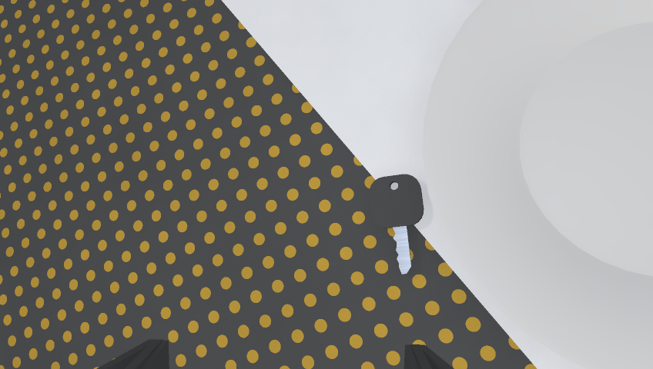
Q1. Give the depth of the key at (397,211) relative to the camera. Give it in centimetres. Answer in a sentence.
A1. From where the picture was taken, the key at (397,211) is about 19.8 centimetres away.

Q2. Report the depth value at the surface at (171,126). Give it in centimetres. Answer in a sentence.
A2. Measured from the camera, the surface at (171,126) is 24.5 centimetres away.

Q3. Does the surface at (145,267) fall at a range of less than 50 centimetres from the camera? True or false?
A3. true

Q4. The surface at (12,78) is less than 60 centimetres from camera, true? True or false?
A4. true

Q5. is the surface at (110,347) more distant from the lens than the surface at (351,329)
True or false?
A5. true

